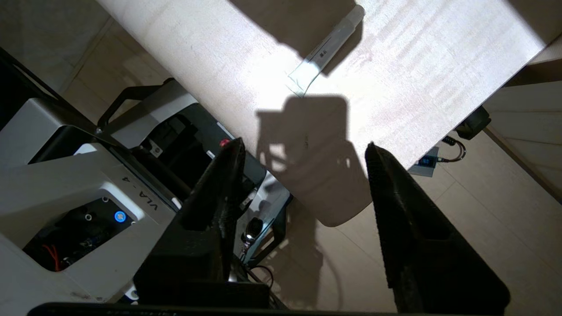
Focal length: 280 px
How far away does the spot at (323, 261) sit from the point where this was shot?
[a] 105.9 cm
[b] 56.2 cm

[a]

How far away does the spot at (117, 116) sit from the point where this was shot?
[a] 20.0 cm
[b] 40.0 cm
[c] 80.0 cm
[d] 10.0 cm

[c]

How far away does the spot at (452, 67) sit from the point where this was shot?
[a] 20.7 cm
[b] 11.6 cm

[a]

